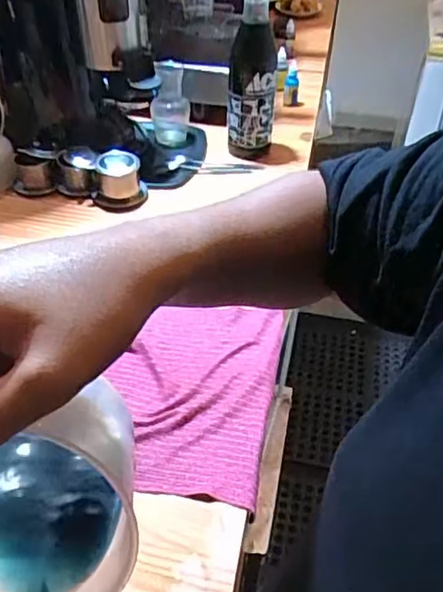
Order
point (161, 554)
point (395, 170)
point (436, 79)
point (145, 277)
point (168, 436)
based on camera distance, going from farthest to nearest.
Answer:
point (436, 79) > point (168, 436) > point (161, 554) > point (395, 170) > point (145, 277)

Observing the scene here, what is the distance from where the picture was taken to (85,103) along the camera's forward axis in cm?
108.5

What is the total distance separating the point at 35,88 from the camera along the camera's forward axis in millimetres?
1160

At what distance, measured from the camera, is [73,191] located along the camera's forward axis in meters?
0.991

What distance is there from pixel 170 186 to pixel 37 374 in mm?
818

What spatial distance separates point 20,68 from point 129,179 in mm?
427

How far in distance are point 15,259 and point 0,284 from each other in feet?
0.053

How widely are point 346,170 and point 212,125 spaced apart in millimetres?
817

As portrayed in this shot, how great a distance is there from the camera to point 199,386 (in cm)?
65.2

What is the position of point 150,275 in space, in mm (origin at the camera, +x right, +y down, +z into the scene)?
(-32, -8, 262)

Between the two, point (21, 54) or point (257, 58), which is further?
point (21, 54)

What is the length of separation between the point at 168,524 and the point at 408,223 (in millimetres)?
353

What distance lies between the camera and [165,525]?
51.9 cm

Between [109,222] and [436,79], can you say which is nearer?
[109,222]

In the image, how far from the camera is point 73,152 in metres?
0.950

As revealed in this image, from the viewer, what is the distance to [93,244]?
257 mm

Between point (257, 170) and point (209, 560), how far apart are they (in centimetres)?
73.1

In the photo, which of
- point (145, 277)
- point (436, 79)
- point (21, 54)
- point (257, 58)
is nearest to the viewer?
point (145, 277)

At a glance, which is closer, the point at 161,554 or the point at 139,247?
the point at 139,247

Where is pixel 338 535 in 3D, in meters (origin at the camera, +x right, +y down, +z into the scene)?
(0.061, 0.126, 0.286)

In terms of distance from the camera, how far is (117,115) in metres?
1.117

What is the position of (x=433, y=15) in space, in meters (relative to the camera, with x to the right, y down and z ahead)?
(0.774, -1.013, 2.234)

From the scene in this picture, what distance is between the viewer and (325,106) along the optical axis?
134.1 centimetres
